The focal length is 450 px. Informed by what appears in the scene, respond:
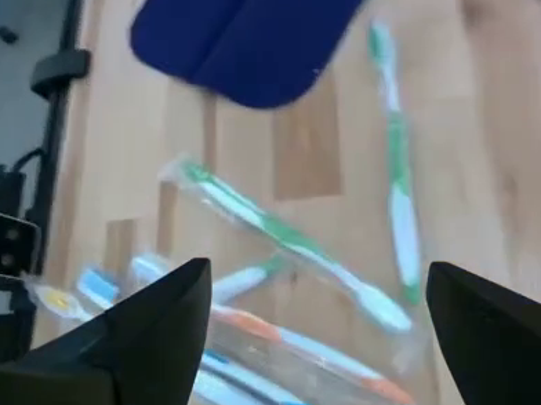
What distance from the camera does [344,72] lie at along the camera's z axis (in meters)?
0.31

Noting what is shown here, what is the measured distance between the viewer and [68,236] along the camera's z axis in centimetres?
34.1

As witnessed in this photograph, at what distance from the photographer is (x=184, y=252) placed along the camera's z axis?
0.30 metres

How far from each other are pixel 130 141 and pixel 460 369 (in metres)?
0.31

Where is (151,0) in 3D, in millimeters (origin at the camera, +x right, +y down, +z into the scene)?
(-104, -176, 389)

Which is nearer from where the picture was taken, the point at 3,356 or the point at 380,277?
the point at 380,277

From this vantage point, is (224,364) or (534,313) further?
(224,364)

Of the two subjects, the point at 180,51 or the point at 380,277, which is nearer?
the point at 380,277

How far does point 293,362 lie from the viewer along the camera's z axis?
253mm

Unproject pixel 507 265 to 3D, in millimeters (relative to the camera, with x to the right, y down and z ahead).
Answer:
(128, 34, 239)

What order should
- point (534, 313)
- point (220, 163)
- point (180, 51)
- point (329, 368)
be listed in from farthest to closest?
point (180, 51), point (220, 163), point (329, 368), point (534, 313)

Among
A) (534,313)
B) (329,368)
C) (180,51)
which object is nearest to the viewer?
(534,313)

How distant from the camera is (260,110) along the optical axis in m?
0.32

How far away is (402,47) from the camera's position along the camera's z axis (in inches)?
11.82

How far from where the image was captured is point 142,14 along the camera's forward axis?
1.269ft

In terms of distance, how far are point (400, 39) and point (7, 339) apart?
349 mm

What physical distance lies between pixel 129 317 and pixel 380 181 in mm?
225

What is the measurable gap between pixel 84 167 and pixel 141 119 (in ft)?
0.20

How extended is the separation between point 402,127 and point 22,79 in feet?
5.67

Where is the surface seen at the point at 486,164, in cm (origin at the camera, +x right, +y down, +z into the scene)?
(12.7, -2.2, 25.9)

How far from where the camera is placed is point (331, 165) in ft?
0.95

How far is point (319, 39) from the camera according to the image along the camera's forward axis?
32.0 centimetres

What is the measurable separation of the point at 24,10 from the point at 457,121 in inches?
77.94
